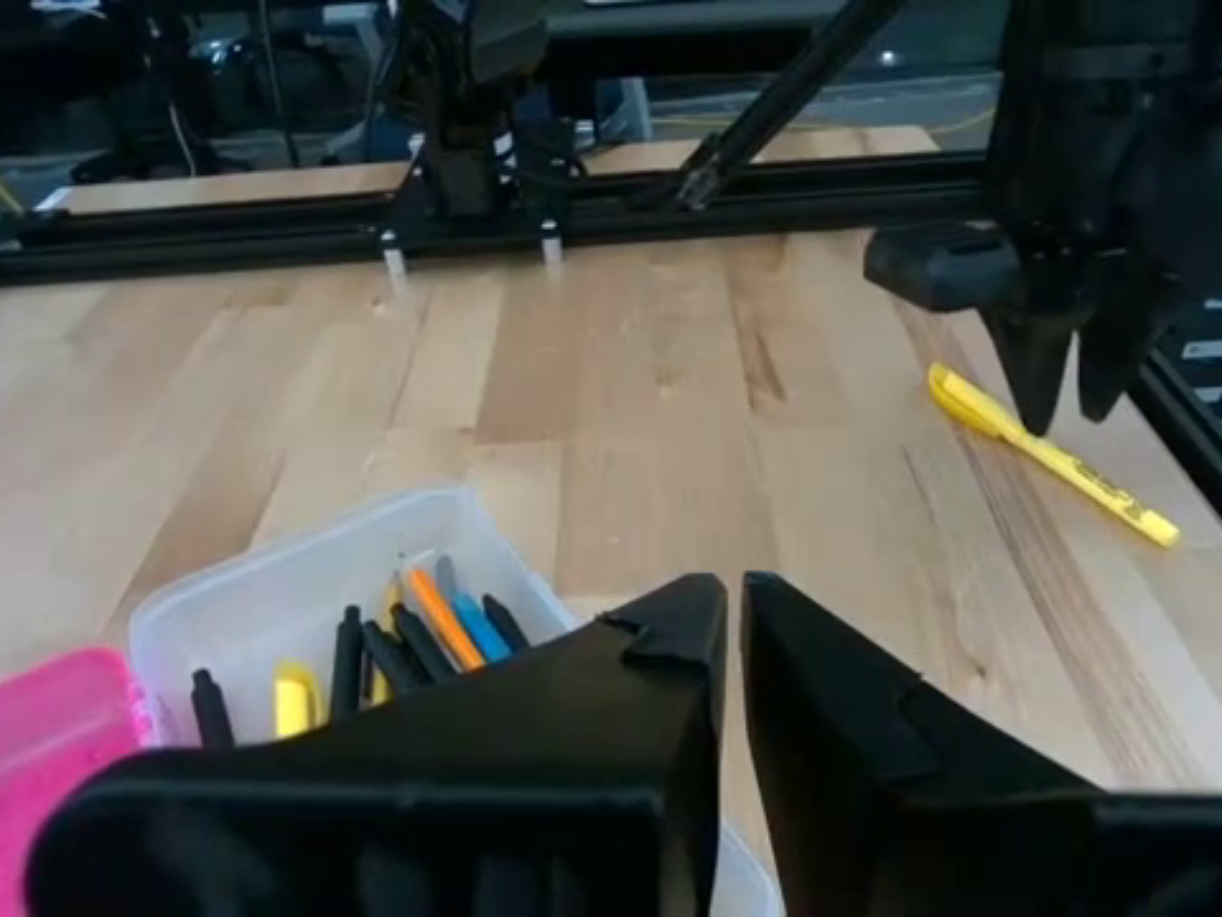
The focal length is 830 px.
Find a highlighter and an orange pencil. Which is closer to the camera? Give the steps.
Highlighter: at (966, 403), depth ≈ 39.9 cm
Orange pencil: at (441, 615), depth ≈ 30.9 cm
Compare the depths: 30.9 < 39.9
Closer to the camera: orange pencil
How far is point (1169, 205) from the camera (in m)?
0.282
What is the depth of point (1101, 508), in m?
0.355
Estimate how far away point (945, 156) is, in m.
0.598
